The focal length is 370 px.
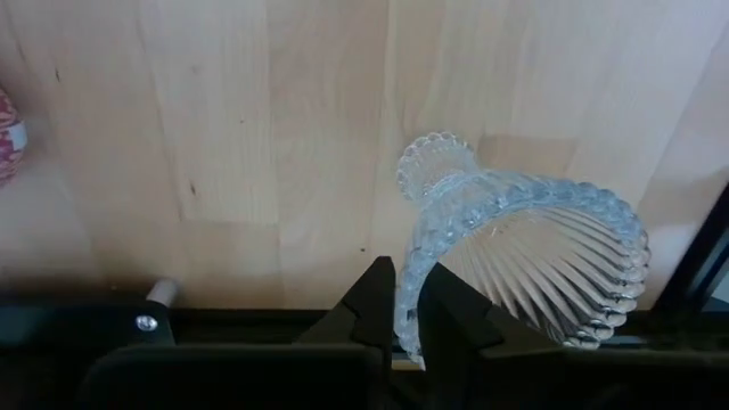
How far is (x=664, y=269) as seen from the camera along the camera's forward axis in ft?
0.758

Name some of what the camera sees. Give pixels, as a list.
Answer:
- clear ribbed glass cup (518, 256)

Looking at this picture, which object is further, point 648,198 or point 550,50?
point 648,198

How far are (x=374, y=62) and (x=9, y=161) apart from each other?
0.474ft

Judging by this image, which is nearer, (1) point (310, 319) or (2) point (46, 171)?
(2) point (46, 171)

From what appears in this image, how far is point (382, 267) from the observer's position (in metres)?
0.097

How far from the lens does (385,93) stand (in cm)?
16.2

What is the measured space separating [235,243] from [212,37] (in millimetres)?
96

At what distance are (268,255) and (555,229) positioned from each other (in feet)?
0.447

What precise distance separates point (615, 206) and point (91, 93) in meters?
0.194

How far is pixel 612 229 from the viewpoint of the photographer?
0.108 m

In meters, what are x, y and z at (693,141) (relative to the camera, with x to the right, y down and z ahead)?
(0.170, -0.035, 0.191)

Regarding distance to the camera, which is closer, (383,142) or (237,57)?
(237,57)

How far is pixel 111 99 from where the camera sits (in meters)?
0.151

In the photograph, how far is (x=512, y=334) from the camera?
0.204ft

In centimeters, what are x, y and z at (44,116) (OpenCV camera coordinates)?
(-13.4, -3.8, 15.1)

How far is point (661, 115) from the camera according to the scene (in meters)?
0.182

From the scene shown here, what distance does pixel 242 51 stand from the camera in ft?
0.486
